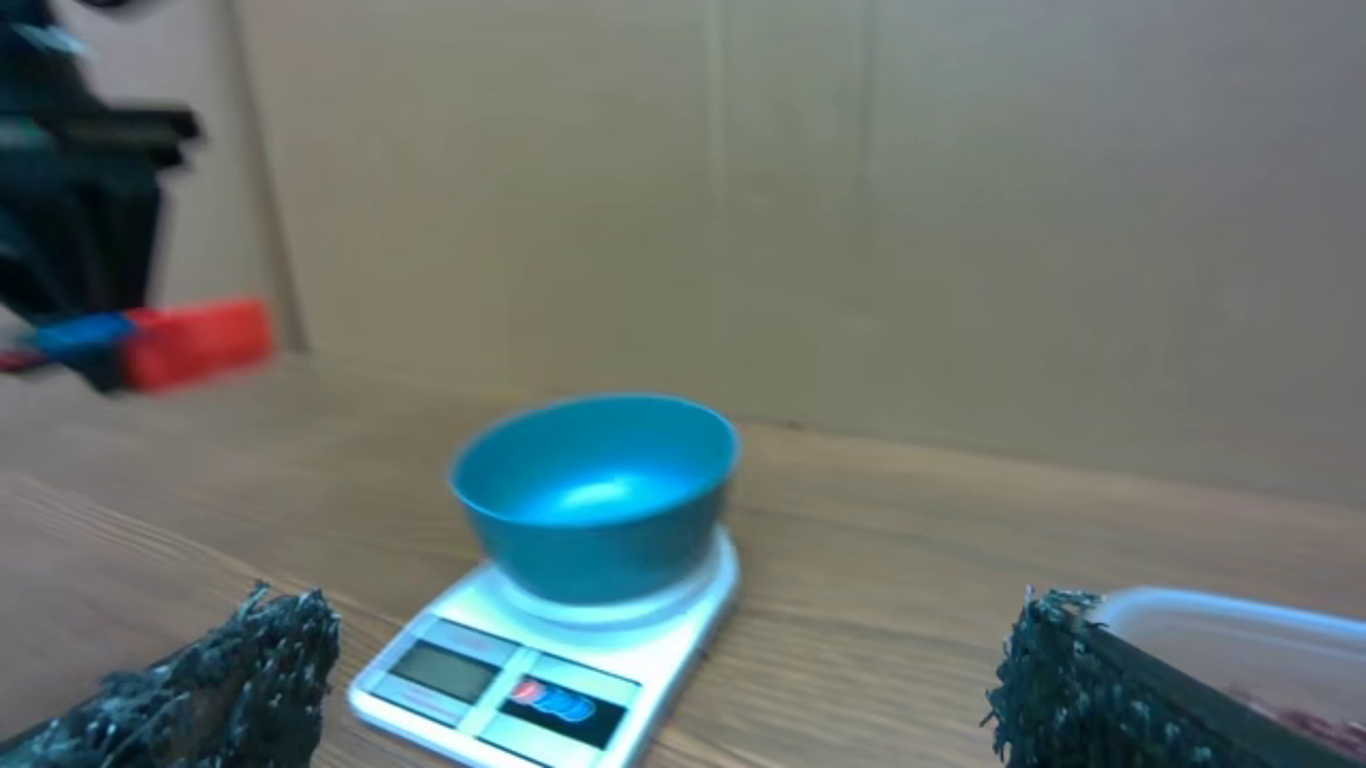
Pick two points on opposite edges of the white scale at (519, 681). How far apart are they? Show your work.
Physical size ≈ 18.7 cm
Edges: (348, 697), (707, 641)
Size in the image = √((707 - 348)² + (697 - 641)²) = 363 px
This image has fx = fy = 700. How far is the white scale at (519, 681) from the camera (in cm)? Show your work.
Distance = focal length × physical size / size in the image = 700 × 18.7 / 363 = 36.1 cm
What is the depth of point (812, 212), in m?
0.602
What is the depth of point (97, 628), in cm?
44.3
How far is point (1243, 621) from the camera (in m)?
0.288
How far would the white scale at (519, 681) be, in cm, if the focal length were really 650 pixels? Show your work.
Distance = focal length × physical size / size in the image = 650 × 18.7 / 363 = 33.5 cm
